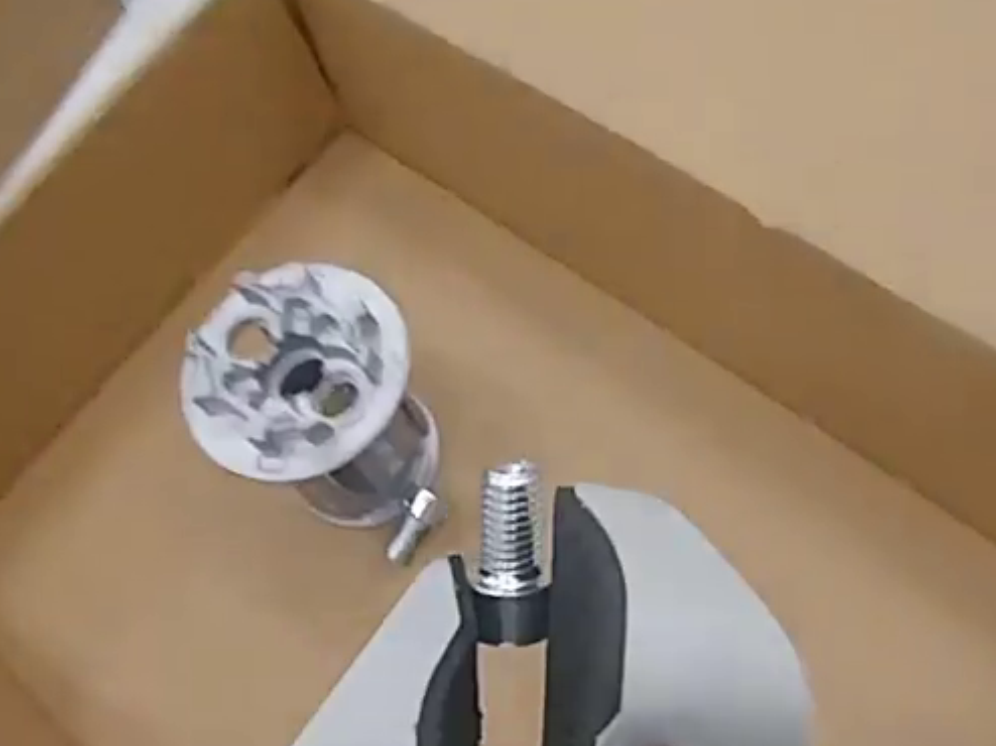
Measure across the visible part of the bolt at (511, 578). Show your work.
True span ≈ 2.2 cm
Endpoints: (511, 462), (511, 646)
Span in pixels = 646 - 462 = 184 px
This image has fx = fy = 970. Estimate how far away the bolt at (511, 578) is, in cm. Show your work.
Distance from the camera = focal length * true span / span in pixels = 970 * 2.2 / 184 = 11.6 cm
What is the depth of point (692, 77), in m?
0.21
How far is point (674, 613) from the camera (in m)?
0.10
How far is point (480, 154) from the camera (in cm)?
26.7
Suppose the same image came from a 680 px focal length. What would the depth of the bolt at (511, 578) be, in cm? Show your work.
Distance from the camera = focal length * true span / span in pixels = 680 * 2.2 / 184 = 8.1 cm
